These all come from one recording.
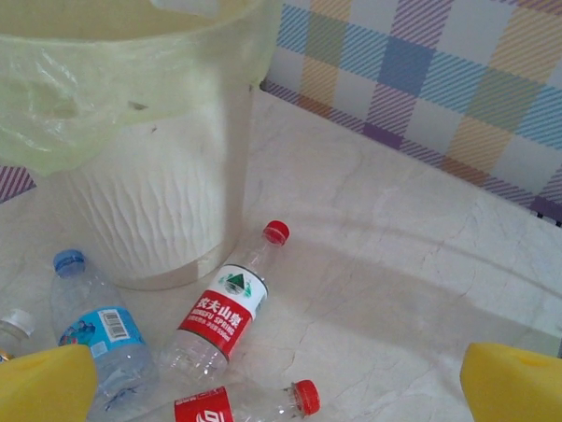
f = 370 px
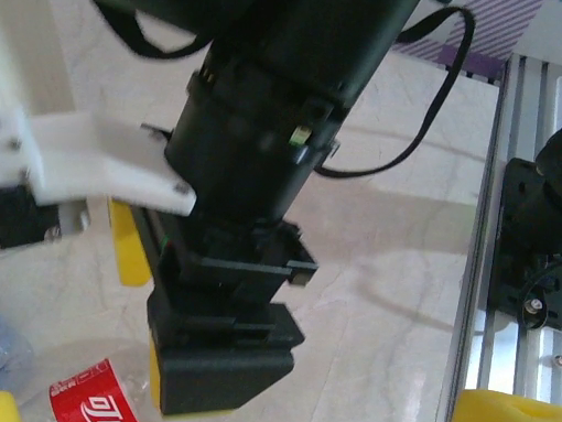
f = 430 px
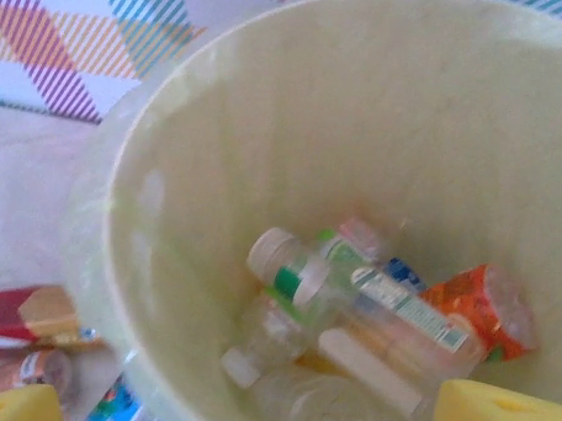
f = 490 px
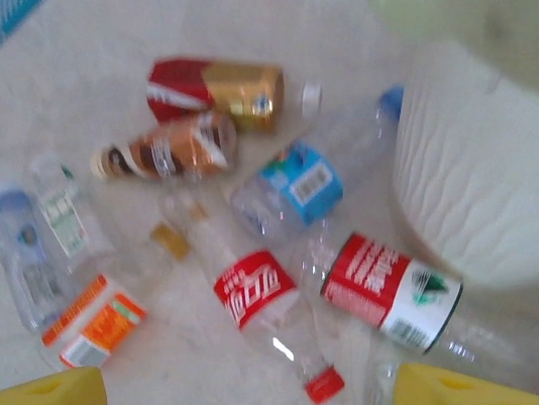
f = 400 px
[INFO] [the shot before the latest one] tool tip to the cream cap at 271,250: 26.1 cm
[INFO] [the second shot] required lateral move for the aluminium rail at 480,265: right
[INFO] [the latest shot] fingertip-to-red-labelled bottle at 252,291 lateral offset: 0.6 cm to the right
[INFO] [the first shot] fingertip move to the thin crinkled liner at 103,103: 11.5 cm to the left; 3.9 cm up; 18.7 cm forward
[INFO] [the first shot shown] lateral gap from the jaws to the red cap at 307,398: 3.0 cm to the right
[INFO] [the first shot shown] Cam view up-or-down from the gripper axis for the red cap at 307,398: down
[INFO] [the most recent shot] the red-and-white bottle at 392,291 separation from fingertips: 23.0 cm
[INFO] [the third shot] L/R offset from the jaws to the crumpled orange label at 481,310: 15.1 cm to the right
